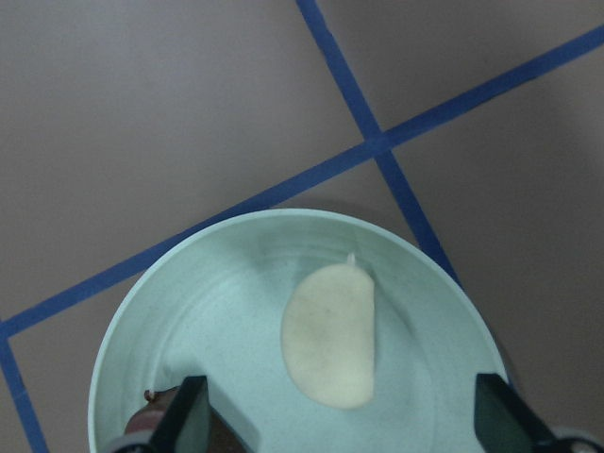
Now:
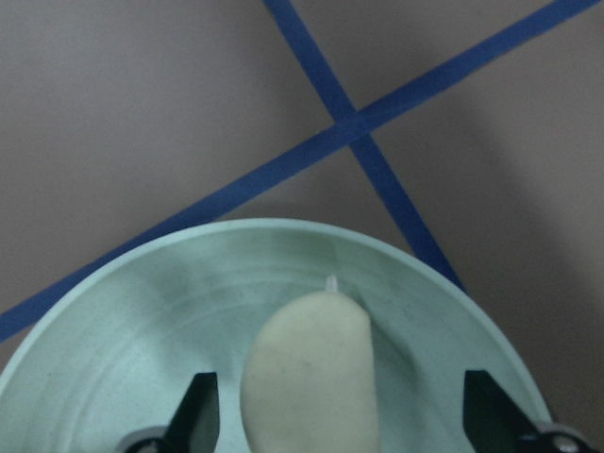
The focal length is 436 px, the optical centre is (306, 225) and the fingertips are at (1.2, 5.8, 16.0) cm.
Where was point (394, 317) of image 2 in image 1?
[398, 289]
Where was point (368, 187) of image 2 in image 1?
[386, 190]
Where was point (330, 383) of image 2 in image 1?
[343, 326]
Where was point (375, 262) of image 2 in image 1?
[385, 247]
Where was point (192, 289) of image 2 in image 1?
[251, 256]
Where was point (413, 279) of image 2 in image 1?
[412, 261]
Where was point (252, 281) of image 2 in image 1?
[294, 254]
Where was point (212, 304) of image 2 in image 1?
[265, 268]
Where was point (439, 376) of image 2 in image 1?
[428, 336]
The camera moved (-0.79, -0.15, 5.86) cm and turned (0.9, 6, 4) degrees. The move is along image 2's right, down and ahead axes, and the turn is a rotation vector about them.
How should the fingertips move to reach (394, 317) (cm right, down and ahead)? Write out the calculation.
In image 1: (398, 289)
Lens distortion: small
With the camera's turn undone = (398, 289) rotated by (-0.9, -6, -4) degrees = (356, 290)
Disparity in x = 356 - 394 = -38 px
Pixels from centre = 356 - 306 = 50 px
Depth = (focal length * move right - pixels from centre * move ahead) / disparity = (436 * (-0.79) - 50 * 5.86) / (-38) = (-344.44 - 293) / (-38) = -637.44 / (-38) = 16.8 cm
Right of the camera = (x - centre x) * depth / focal length = (394 - 306) * 16.8 / 436 = 3.4 cm
Down from the camera = (y - centre y) * depth / focal length = (317 - 225) * 16.8 / 436 = 3.5 cm
Offset = (right, down, depth) - fingertips = (3.4, 3.5, 16.8) - (1.2, 5.8, 16.0) = (2.2, -2.3, 0.8) cm
Is that point where the fingertips would close? no
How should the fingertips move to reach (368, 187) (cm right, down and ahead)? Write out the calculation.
In image 1: (386, 190)
Lens distortion: small
With the camera's turn undone = (386, 190) rotated by (-0.9, -6, -4) degrees = (337, 193)
Disparity in x = 337 - 368 = -31 px
Pixels from centre = 337 - 306 = 31 px
Depth = (focal length * move right - pixels from centre * move ahead) / disparity = (436 * (-0.79) - 31 * 5.86) / (-31) = (-344.44 - 181.66) / (-31) = -526.1 / (-31) = 17.0 cm
Right of the camera = (x - centre x) * depth / focal length = (368 - 306) * 17.0 / 436 = 2.4 cm
Down from the camera = (y - centre y) * depth / focal length = (187 - 225) * 17.0 / 436 = -1.5 cm
Offset = (right, down, depth) - fingertips = (2.4, -1.5, 17.0) - (1.2, 5.8, 16.0) = (1.2, -7.3, 1.0) cm
Is that point where the fingertips would close? no
